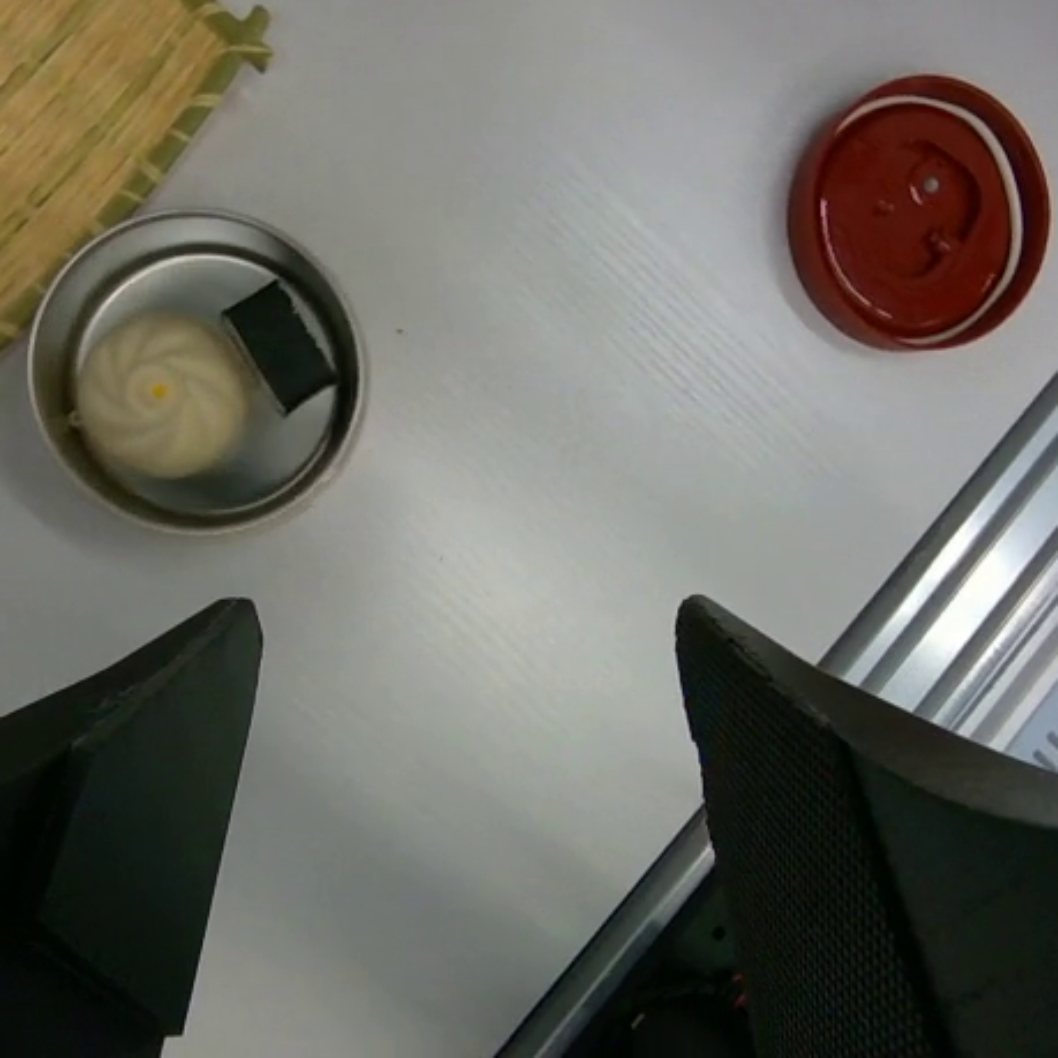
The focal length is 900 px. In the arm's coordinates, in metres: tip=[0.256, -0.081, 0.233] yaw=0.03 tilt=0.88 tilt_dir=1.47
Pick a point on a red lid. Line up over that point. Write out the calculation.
Red lid: at (920, 210)
Going straight down, the gripper lands at: (383, 551)
Error right in the image ≈ 0.241 m
Error up in the image ≈ 0.148 m
Image right, in the arm's axes = (cos(yaw), sin(yaw)) = (cos(0.03), sin(0.03)) = (1.000, 0.030)
Image up, in the arm's axes = (-sin(yaw), cos(yaw)) = (-0.030, 1.000)
Move = error right × image right + error up × image up = 0.241 × (1.000, 0.030) + 0.148 × (-0.030, 1.000) = (0.237, 0.155) m
Goal = tip + move = (0.256, -0.081) + (0.237, 0.155) = (0.493, 0.074) m
Distance to move = √(0.237² + 0.155²) = 0.283 m
Lined up to begin with (within 0.02 m)? 0.283 ≥ 0.02, so no
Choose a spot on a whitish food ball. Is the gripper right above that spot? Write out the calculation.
Whitish food ball: at (162, 388)
Going straight down, the gripper lands at: (383, 551)
Error right in the image ≈ -0.078 m
Error up in the image ≈ 0.059 m
Image right, in the arm's axes = (cos(yaw), sin(yaw)) = (cos(0.03), sin(0.03)) = (1.000, 0.030)
Image up, in the arm's axes = (-sin(yaw), cos(yaw)) = (-0.030, 1.000)
Move = error right × image right + error up × image up = -0.078 × (1.000, 0.030) + 0.059 × (-0.030, 1.000) = (-0.080, 0.057) m
Goal = tip + move = (0.256, -0.081) + (-0.080, 0.057) = (0.176, -0.024) m
Distance to move = √((-0.080)² + 0.057²) = 0.098 m
Lined up (within 0.02 m)? 0.098 ≥ 0.02, so no
